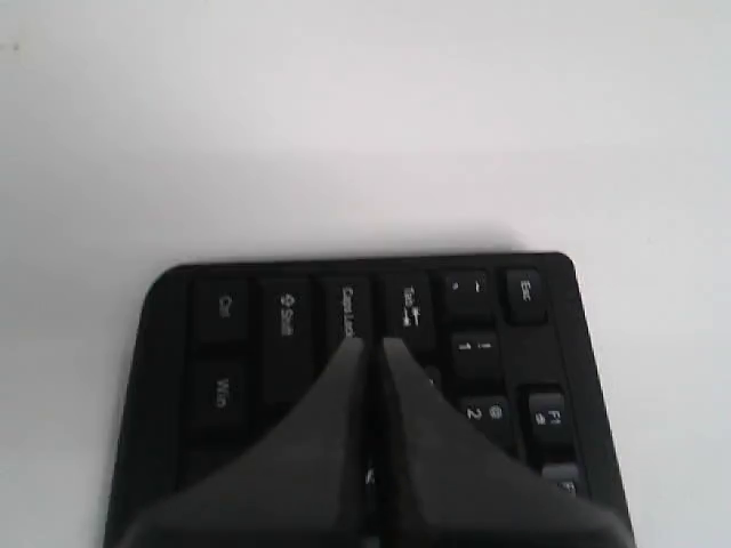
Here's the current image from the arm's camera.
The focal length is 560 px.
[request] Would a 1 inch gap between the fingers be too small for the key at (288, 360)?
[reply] no
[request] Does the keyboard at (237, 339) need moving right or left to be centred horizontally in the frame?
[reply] right
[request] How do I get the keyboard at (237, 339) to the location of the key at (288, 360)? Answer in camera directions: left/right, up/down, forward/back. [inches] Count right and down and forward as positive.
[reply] [+0.6, +0.2, -0.1]
